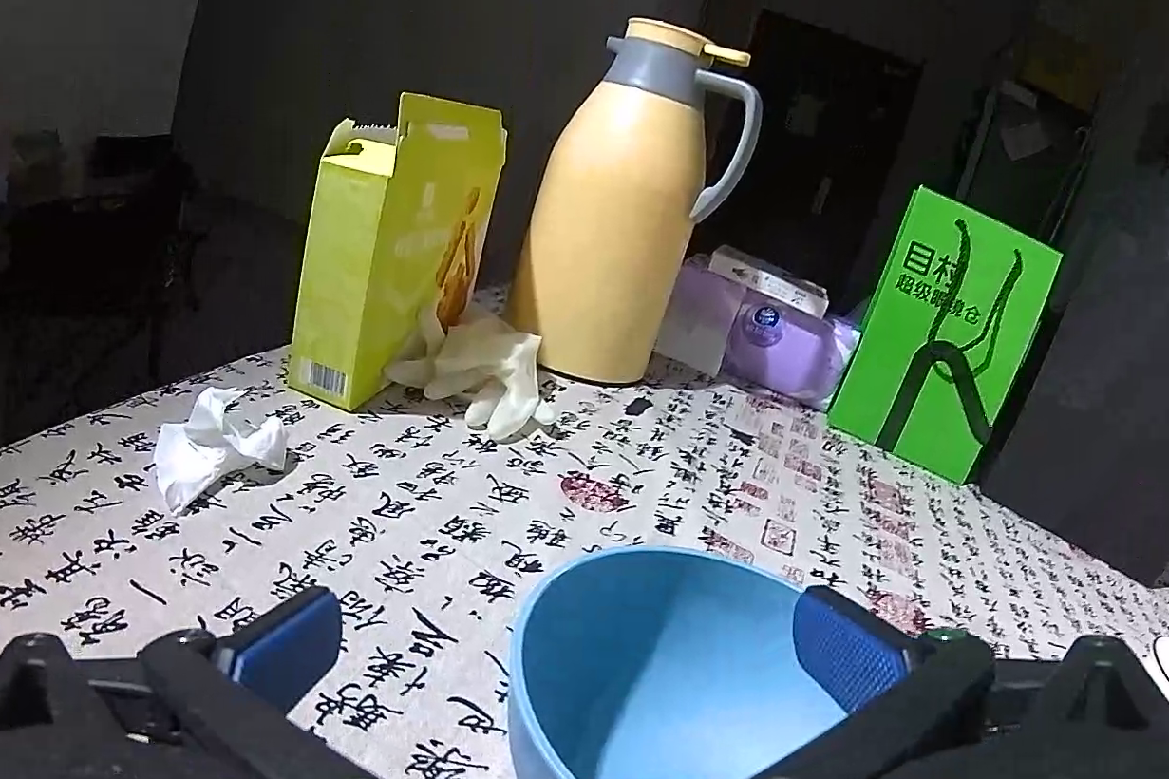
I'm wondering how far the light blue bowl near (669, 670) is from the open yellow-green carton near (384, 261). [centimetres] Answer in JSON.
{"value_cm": 28.7}
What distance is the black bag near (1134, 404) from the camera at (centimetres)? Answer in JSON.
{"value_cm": 58.3}
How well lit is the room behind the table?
Very dark and shadowy
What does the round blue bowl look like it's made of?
Smooth plastic, by the look of it
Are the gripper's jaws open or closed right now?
Open, spread wide apart
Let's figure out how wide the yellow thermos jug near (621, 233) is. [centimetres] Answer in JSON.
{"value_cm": 13.8}
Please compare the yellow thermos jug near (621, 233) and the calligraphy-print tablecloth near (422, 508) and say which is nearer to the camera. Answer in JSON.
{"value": "calligraphy-print tablecloth"}
